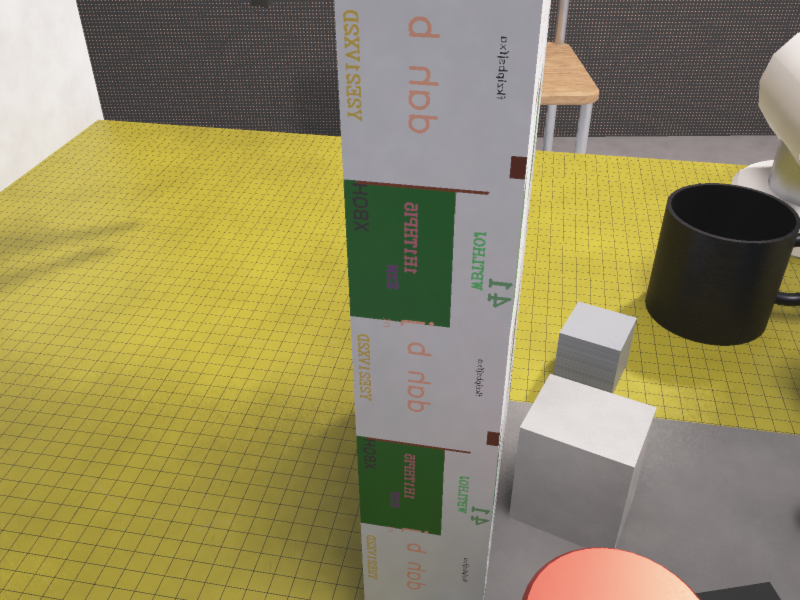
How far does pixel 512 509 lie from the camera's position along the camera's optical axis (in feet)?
1.380

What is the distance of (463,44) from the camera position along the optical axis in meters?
0.209

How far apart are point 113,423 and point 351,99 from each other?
0.347 metres

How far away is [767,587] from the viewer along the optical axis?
359mm

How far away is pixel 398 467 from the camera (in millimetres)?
310

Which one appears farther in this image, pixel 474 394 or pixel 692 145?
pixel 692 145

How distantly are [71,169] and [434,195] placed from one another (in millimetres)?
682

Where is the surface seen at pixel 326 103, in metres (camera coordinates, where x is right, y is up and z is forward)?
(-0.256, 0.685, 2.651)

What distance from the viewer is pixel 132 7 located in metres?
2.460

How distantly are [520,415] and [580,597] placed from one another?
0.222 metres

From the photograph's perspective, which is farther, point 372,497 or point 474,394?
point 372,497

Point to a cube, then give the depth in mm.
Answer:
[594, 347], 495 mm

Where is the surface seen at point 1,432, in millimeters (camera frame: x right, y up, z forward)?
(-255, -85, 486)

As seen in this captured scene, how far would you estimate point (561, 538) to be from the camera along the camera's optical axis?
1.357 feet

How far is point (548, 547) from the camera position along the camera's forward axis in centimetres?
40.9

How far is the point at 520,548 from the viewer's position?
408 mm

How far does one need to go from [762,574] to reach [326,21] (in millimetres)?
2387

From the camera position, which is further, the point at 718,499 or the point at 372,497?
the point at 718,499
